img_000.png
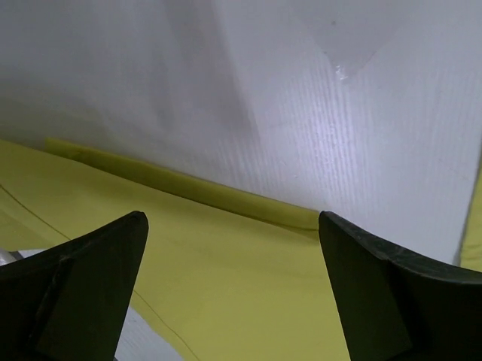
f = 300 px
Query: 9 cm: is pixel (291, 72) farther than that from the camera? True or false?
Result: True
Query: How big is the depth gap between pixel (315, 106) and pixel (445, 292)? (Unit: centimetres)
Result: 12.7 cm
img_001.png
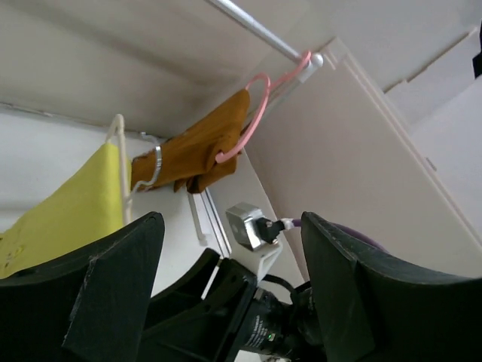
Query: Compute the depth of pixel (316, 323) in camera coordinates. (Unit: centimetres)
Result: 27.8 cm
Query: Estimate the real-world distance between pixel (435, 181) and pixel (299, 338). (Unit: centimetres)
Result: 57.1 cm
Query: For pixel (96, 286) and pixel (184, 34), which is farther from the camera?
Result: Pixel (184, 34)
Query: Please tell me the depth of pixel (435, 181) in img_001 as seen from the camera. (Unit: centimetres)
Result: 68.2 cm
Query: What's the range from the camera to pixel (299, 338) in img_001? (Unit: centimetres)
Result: 30.1 cm
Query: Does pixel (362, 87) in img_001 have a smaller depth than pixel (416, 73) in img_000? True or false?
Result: False
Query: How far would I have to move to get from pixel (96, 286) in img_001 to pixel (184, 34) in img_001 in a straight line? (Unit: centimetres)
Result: 71.0 cm
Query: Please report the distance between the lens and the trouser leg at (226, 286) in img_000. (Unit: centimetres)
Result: 24.8 cm
